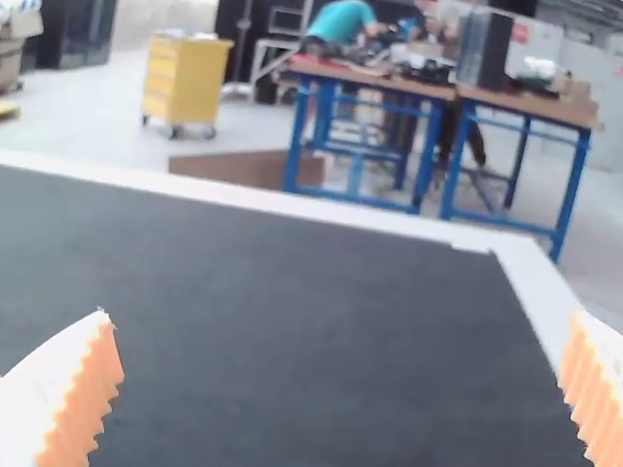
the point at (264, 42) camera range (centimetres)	614.8
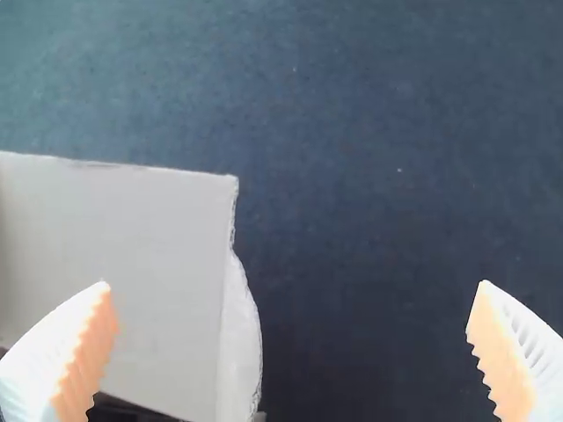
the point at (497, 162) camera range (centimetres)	33.9
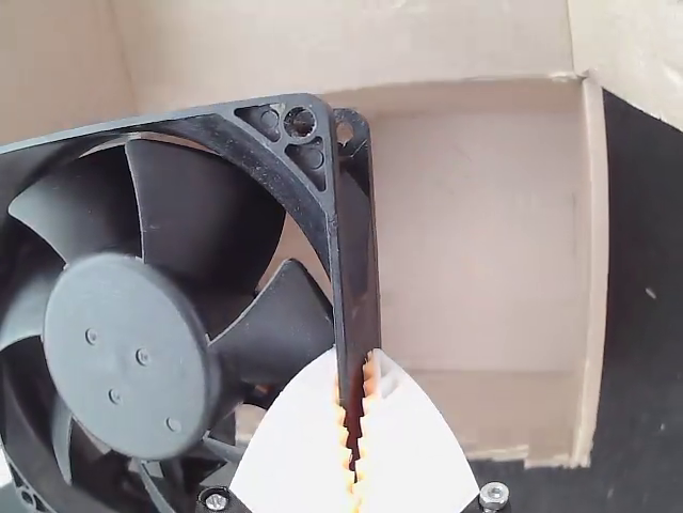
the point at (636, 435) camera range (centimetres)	25.2
